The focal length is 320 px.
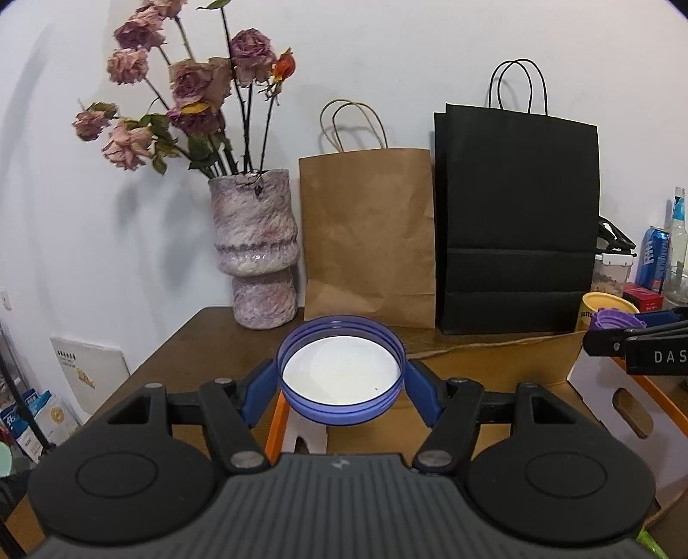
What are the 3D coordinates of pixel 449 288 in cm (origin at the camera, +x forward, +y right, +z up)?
(42.8, 14.8, -0.3)

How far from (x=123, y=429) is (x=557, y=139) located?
509 mm

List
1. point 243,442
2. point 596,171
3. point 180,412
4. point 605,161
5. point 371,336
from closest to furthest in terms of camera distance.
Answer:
1. point 243,442
2. point 180,412
3. point 371,336
4. point 596,171
5. point 605,161

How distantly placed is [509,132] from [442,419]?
0.413 meters

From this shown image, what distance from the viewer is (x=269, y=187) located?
0.418 metres

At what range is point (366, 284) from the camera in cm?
47.7

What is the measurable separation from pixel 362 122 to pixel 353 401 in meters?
0.454

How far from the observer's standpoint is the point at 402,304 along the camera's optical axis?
0.466 meters

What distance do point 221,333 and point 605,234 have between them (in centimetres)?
63.5

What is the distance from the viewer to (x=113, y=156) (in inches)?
11.86

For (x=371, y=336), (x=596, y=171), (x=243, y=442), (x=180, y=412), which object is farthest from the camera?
(x=596, y=171)

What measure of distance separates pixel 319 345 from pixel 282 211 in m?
0.315

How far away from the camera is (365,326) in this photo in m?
0.173

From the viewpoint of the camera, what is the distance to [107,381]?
0.757m

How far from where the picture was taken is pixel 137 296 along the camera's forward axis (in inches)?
25.23

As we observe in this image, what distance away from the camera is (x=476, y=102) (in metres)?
0.430

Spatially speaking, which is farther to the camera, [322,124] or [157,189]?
[157,189]

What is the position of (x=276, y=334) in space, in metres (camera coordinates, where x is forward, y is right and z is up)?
(0.473, -0.100, -0.072)

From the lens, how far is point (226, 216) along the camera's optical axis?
0.418 m

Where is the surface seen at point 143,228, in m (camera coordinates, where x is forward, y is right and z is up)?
(0.578, -0.423, 0.124)

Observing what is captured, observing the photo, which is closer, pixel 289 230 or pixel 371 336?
pixel 371 336

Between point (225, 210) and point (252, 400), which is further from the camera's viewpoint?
point (225, 210)

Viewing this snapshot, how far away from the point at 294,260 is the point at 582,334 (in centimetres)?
40.2
